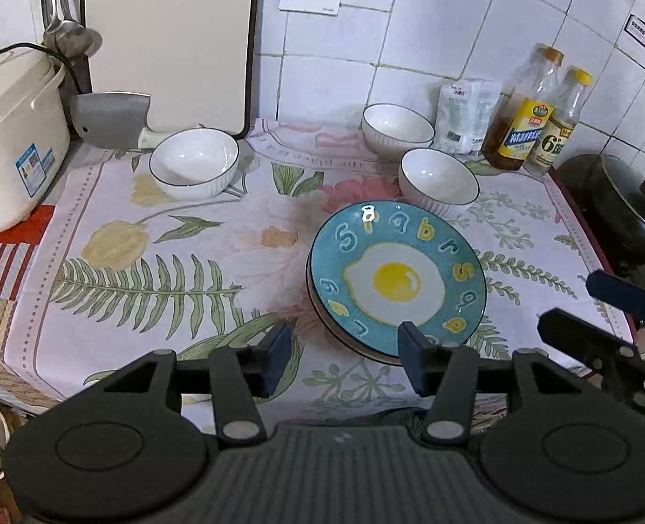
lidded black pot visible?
yes
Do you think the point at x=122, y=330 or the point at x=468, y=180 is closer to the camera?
point at x=122, y=330
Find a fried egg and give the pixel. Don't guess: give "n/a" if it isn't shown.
x=397, y=282
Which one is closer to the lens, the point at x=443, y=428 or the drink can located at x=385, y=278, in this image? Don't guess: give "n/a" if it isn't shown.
n/a
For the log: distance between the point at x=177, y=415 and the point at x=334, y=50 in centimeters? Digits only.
54.2
